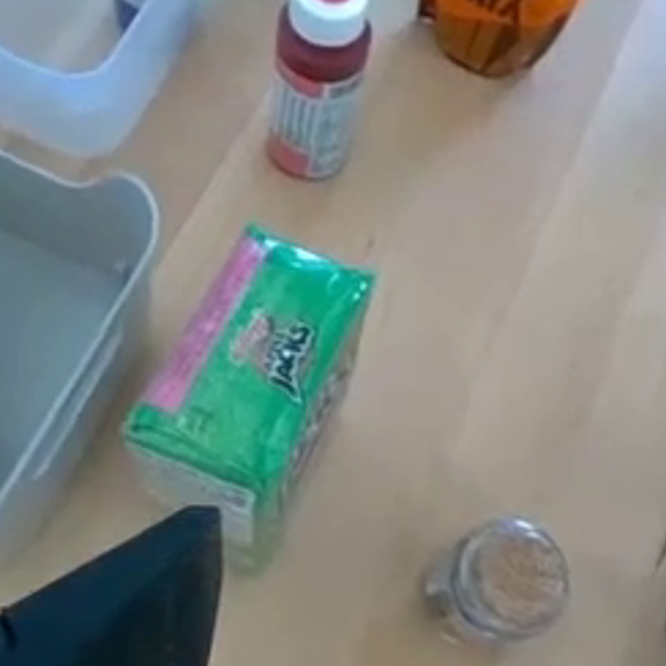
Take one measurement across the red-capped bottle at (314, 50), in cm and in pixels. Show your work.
Actual size ≈ 3.3 cm
Opposite edges: (277, 47), (366, 55)
Size in pixels = √((366 − 277)² + (55 − 47)²) = 89 px
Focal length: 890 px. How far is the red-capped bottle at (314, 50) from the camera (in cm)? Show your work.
Depth = focal length × actual size ÷ size in pixels = 890 × 3.3 ÷ 89 = 33.0 cm
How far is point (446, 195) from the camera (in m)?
0.398
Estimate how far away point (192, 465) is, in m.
0.221
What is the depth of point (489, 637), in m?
0.299
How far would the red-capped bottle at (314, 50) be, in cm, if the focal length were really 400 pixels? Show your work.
Depth = focal length × actual size ÷ size in pixels = 400 × 3.3 ÷ 89 = 14.8 cm
